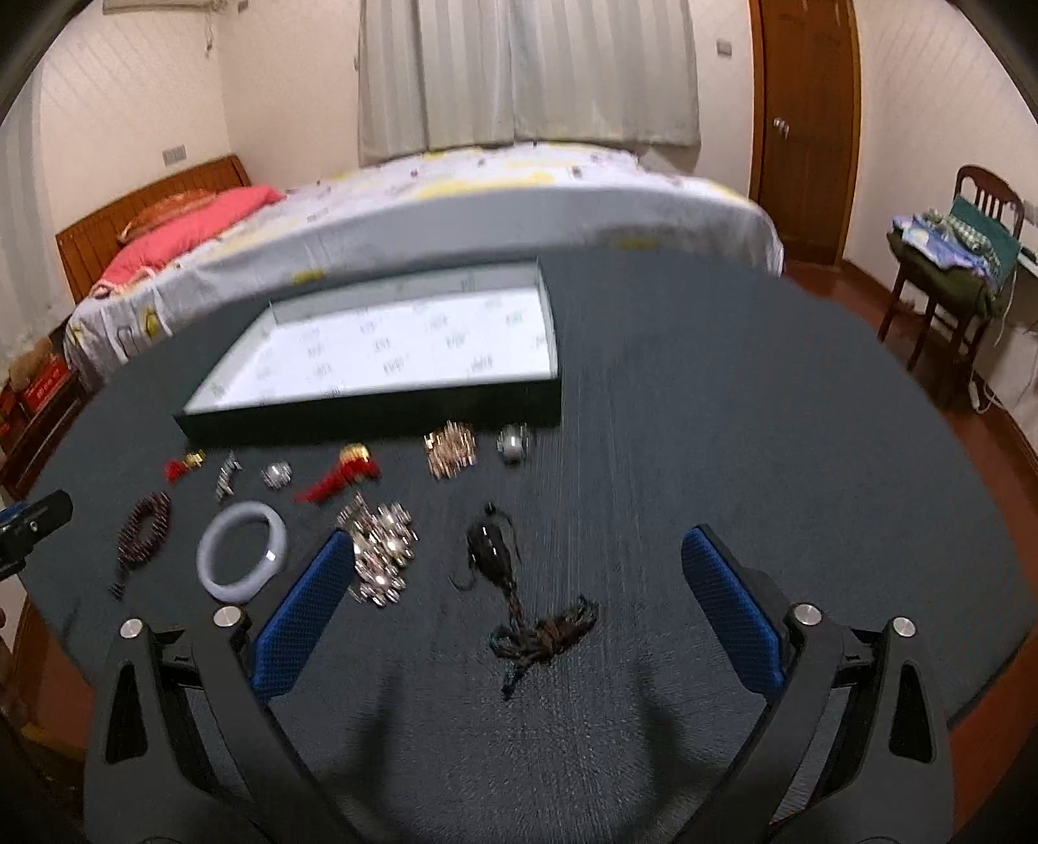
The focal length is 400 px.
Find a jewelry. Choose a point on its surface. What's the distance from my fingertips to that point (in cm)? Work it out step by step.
Where the fingertips would meet: at (522, 529), depth ≈ 12.9 cm
Jewelry: at (452, 446), depth ≈ 23.9 cm
Forward = object depth - fingertip depth = 23.9 - 12.9 = 11.0 cm
Right of the fingertips ≈ -4.1 cm
Down from the fingertips ≈ -1.9 cm
Distance = √(forward² + right² + down²) = √(11.0² + (-4.1)² + (-1.9)²) = 11.9 cm
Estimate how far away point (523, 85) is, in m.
1.377
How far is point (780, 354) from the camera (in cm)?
30.6
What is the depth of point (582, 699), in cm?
13.3
